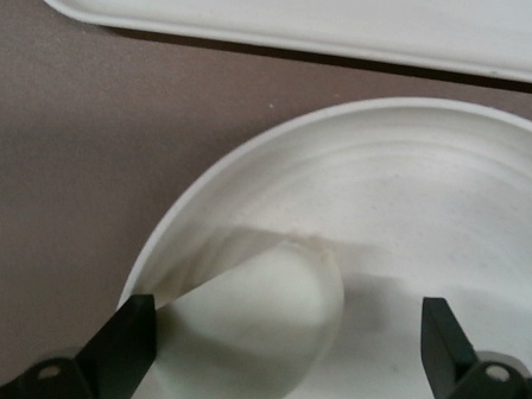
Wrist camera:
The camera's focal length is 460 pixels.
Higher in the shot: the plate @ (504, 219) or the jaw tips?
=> The plate @ (504, 219)
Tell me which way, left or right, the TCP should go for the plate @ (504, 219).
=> Right
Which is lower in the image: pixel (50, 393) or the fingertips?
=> Pixel (50, 393)
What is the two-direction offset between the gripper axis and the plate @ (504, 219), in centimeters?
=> 7.8 centimeters to the right, then 3.7 centimeters up
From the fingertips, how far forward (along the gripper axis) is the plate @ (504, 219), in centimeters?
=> 0.5 centimeters
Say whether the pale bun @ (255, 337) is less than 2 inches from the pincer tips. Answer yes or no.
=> Yes
